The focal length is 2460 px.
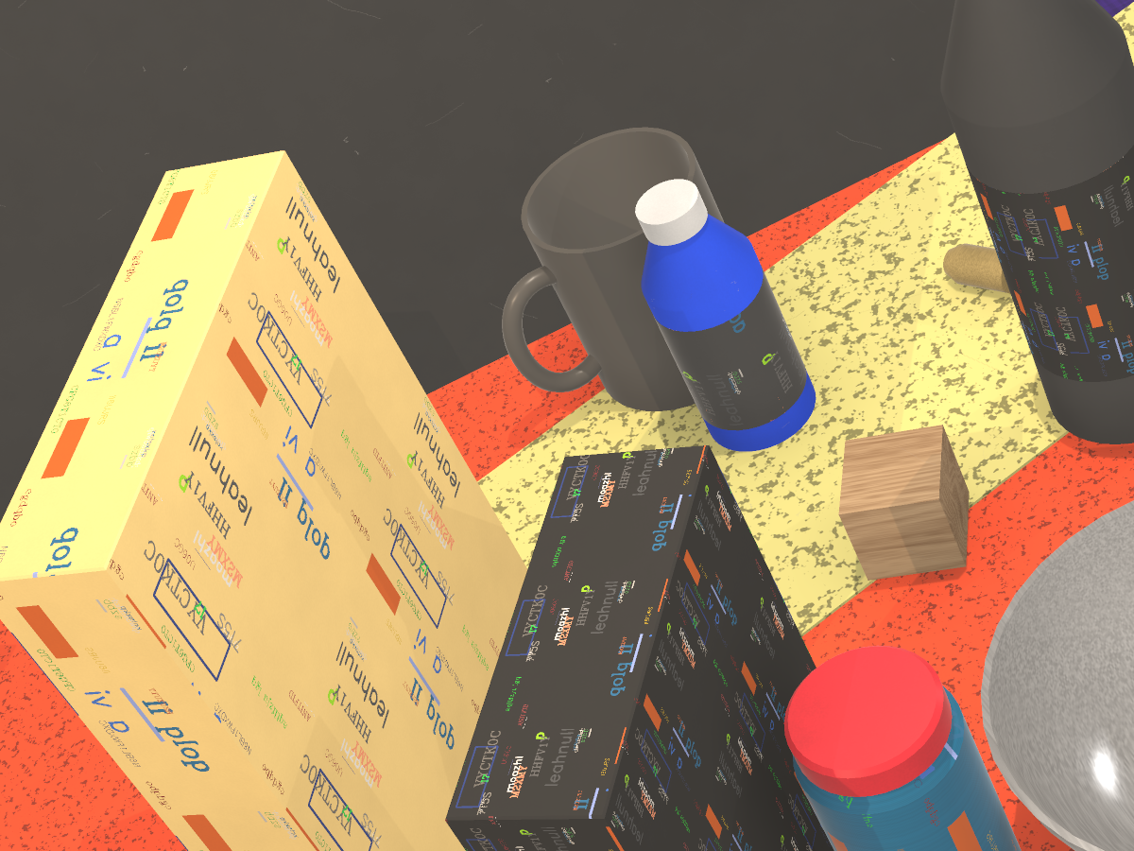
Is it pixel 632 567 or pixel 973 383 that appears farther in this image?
pixel 973 383

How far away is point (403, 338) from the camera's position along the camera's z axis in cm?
169.6

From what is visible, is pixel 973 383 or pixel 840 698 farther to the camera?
pixel 973 383

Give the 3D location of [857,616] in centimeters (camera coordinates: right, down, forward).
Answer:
(12.7, 8.4, 107.7)

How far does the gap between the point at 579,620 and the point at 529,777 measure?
65mm

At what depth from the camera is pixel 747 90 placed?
64.88 inches

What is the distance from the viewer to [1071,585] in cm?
98.0

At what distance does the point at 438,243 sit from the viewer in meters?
1.657

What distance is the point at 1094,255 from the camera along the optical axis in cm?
101.3

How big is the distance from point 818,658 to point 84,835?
0.362 m

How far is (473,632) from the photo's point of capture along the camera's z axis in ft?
3.355

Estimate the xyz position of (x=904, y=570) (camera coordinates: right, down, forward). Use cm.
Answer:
(14.8, 6.4, 108.0)

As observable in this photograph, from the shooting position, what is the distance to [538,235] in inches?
47.09

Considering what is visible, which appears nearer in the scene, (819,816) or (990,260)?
(819,816)

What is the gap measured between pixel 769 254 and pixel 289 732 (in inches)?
19.14

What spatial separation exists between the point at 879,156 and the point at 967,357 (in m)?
0.567

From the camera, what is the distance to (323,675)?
0.906 metres
